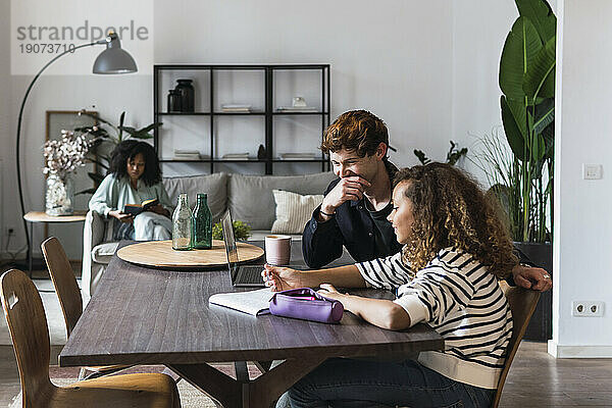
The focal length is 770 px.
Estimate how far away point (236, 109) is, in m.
6.566
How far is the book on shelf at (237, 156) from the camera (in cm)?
661.7
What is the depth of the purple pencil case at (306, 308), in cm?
178.4
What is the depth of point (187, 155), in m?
6.609
